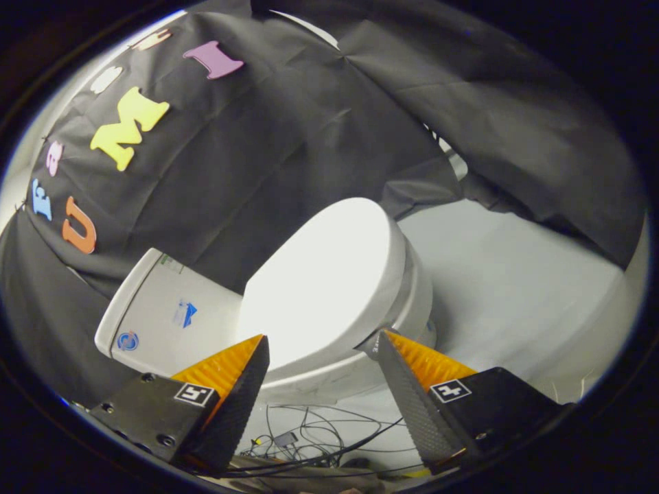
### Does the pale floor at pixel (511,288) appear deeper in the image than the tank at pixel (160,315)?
yes

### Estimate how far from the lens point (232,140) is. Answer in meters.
roughly 0.772 metres

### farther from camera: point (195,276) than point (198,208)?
no

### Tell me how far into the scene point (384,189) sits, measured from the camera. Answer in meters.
roughly 1.034 metres

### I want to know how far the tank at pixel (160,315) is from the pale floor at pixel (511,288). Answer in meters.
roughly 0.940 metres

